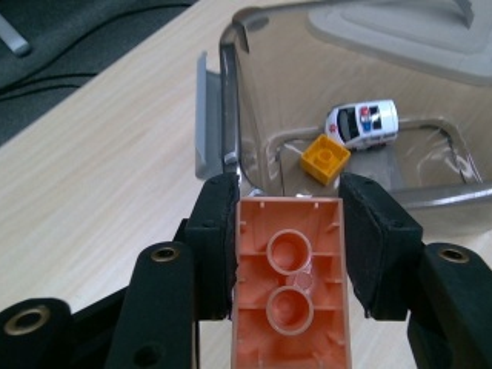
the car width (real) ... 4.0 cm
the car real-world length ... 6.2 cm
